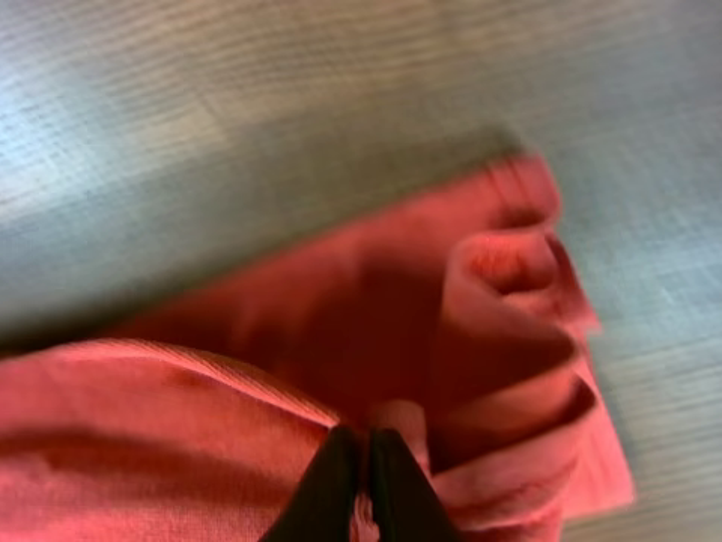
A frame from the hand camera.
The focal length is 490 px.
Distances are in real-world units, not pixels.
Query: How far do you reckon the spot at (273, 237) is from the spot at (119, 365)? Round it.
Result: 8 centimetres
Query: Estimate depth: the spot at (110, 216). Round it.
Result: 16 centimetres
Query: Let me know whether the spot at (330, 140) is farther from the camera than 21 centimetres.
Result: nope
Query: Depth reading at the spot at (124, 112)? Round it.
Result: 15 centimetres
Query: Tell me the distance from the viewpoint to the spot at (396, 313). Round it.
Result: 18 centimetres
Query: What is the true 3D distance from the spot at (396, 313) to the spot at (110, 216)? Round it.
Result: 10 centimetres
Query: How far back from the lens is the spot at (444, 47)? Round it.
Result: 14 centimetres
